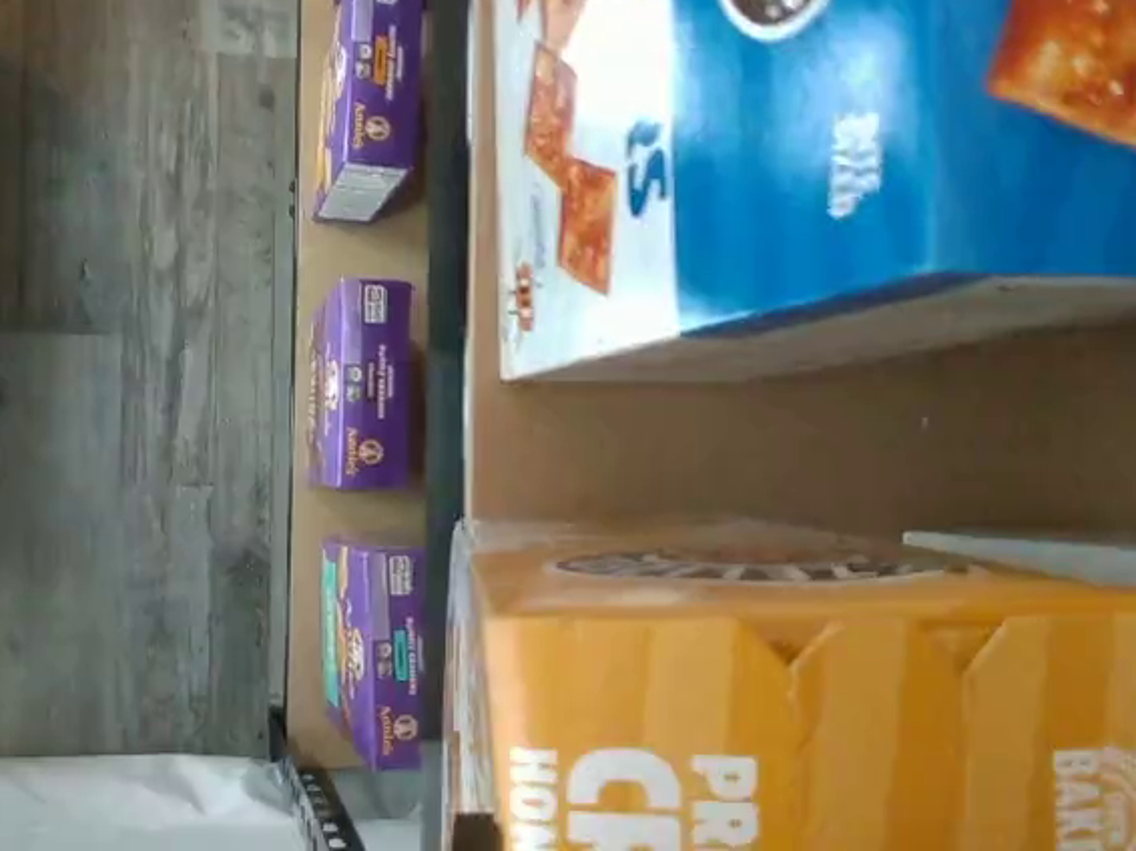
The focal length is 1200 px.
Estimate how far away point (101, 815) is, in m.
0.924
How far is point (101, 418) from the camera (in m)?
1.010
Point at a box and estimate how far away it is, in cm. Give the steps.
Location: (370, 585)
Edges: (372, 546), (372, 767)
Apparent size = 767 - 546 = 221 px
True size ~ 14.1 cm
Distance = focal length * true size / apparent size = 1200 * 14.1 / 221 = 76.6 cm
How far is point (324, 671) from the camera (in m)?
0.944
